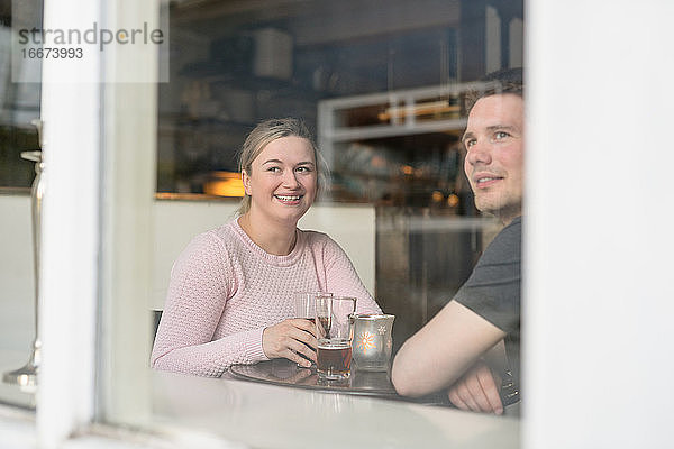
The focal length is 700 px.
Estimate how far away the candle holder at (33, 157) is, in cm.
98.4
